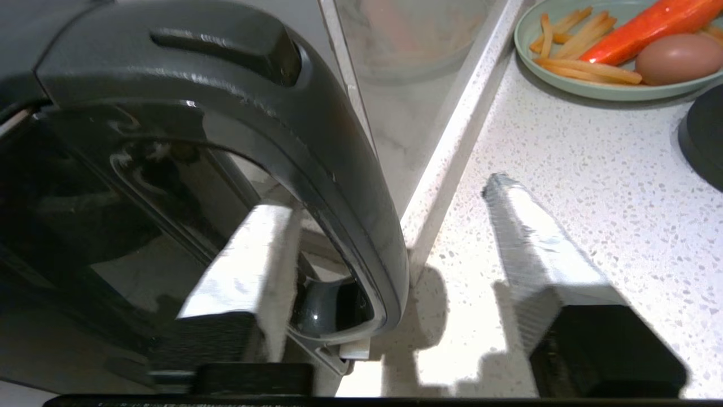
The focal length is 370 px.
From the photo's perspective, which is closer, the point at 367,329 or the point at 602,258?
the point at 367,329

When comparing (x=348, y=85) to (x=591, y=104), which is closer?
(x=348, y=85)

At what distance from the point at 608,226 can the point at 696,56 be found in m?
0.166

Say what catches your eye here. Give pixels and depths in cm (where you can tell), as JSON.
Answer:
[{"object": "grey loop handle", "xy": [350, 186], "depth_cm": 9.8}, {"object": "electric kettle", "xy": [169, 141]}]

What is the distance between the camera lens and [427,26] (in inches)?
8.58

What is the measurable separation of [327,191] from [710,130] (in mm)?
325

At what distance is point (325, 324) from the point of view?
0.170 meters

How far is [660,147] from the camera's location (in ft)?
0.944

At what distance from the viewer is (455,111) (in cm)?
30.2

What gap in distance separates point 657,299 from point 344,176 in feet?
0.776

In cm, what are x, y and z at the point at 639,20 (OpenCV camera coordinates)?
(25.3, -17.1, 32.9)

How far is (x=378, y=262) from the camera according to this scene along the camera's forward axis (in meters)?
0.120

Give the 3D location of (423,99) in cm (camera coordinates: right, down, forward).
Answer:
(4.0, -7.1, 23.5)

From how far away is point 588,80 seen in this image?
1.081ft

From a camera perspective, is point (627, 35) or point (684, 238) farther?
point (627, 35)

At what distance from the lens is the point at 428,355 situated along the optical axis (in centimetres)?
23.5

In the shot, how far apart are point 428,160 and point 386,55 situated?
105mm

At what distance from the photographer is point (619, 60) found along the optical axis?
33.1 centimetres
